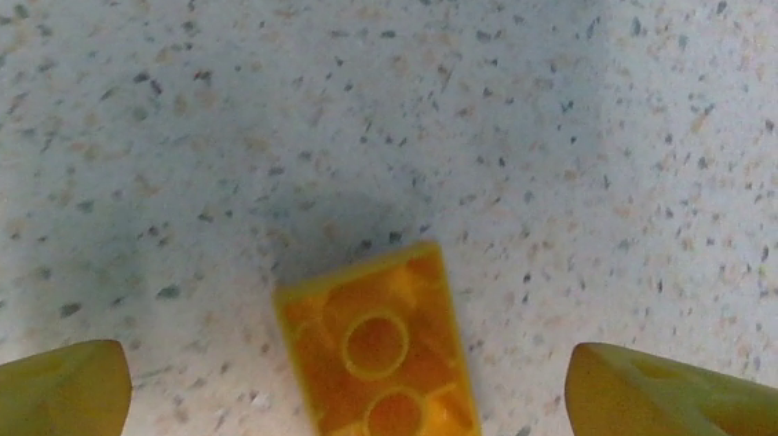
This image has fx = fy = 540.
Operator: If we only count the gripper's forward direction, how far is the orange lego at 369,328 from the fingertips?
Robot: Around 1.1 centimeters
